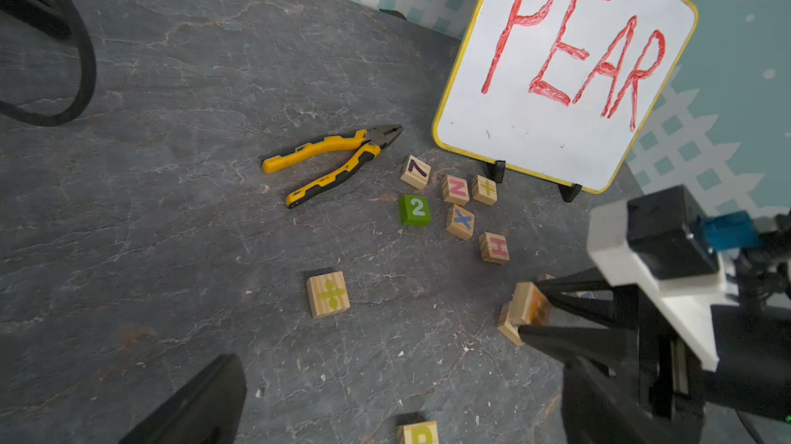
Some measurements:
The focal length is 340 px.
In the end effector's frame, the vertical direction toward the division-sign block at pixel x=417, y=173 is down.
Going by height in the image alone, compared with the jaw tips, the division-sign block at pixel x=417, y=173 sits higher.
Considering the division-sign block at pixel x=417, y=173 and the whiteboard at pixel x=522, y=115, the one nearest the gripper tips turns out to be the division-sign block.
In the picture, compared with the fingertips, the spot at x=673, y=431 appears lower.
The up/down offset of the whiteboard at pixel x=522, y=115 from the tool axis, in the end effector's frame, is 3.9 cm down.
